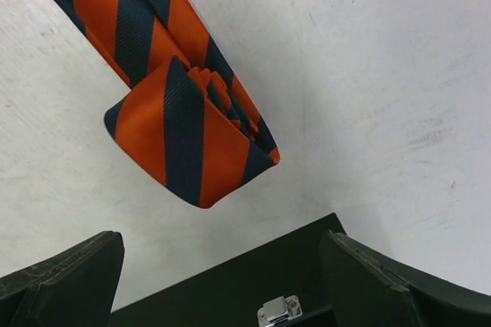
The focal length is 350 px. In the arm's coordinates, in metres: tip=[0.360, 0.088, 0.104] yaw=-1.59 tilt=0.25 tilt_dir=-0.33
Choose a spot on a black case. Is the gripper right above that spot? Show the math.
Black case: at (205, 302)
Spot straight below the gripper: (209, 177)
Gap right in the image ≈ -0.003 m
Gap up in the image ≈ -0.137 m
Image right, in the arm's axes = (cos(yaw), sin(yaw)) = (cos(-1.59), sin(-1.59)) = (-0.019, -1.000)
Image up, in the arm's axes = (-sin(yaw), cos(yaw)) = (1.000, -0.019)
Move = gap right * image right + gap up * image up = -0.003 * (-0.019, -1.000) + (-0.137) * (1.000, -0.019) = (-0.137, 0.006) m
New position = tip + move = (0.360, 0.088) + (-0.137, 0.006) = (0.223, 0.094) m
Length of the move = sqrt((-0.137)^2 + 0.006^2) = 0.137 m
Lined up (within 0.02 m)? 0.137 >= 0.02, so no
